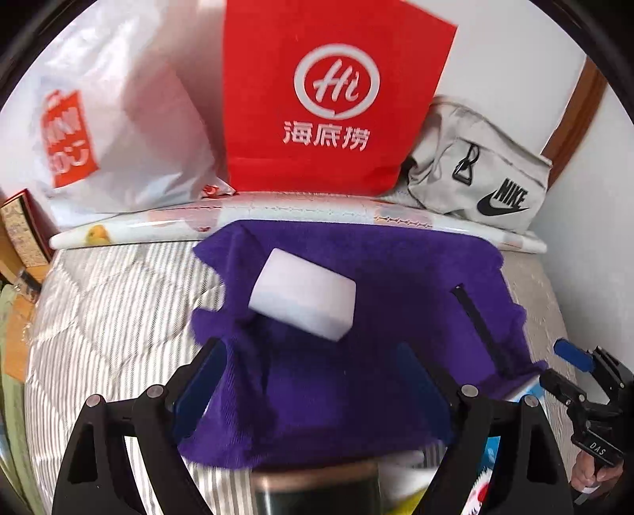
[request] From where the camera stands, is the rolled sheet at pixel [296, 214] or pixel [333, 447] closer? Return JSON.
[reply] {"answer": "pixel [333, 447]"}
[request] How far from the camera would you say the red paper bag at pixel [332, 99] is? Use millimeters. No need to be exact. Return JSON.
[reply] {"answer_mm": 198}
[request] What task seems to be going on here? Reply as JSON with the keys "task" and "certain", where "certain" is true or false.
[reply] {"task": "handling the cloth or the block lying on it with a gripper", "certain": false}
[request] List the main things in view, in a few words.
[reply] Towel, white block, paper bag, plastic bag, Nike bag, rolled sheet, gripper
[request] distance camera the white sponge block at pixel [302, 298]
Use millimeters. No need to be exact. Return JSON.
[reply] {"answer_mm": 187}
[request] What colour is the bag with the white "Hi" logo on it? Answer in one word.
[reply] Red
[request] Camera-to-purple towel at pixel [375, 285] range? Use millimeters. No need to be exact. Return JSON.
[reply] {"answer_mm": 251}
